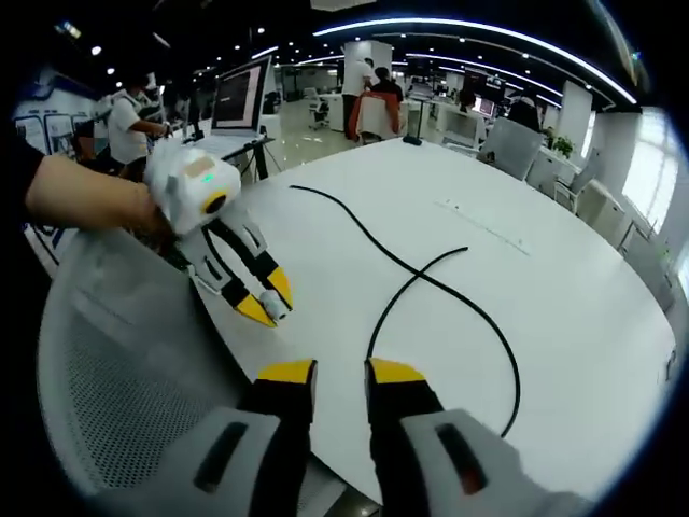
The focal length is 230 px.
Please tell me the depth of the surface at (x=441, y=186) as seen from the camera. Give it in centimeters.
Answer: 64.8 centimeters
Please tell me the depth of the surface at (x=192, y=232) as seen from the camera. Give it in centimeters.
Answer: 17.5 centimeters
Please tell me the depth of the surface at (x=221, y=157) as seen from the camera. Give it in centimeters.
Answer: 47.1 centimeters
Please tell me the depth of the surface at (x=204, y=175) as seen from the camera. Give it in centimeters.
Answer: 14.0 centimeters
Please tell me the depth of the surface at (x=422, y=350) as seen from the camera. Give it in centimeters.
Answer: 28.7 centimeters
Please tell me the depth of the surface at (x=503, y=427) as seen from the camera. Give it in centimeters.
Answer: 18.8 centimeters
